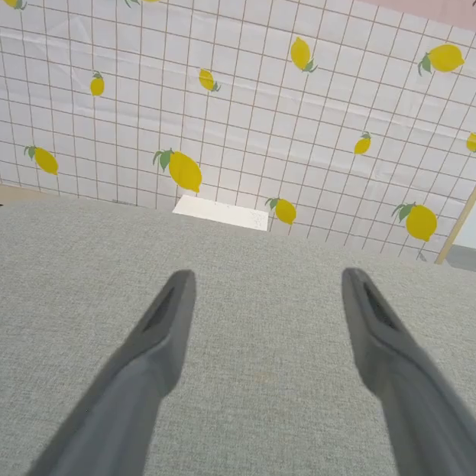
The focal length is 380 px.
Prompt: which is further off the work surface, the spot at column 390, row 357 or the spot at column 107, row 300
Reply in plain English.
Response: Of the spot at column 390, row 357 and the spot at column 107, row 300, the spot at column 390, row 357 is higher.

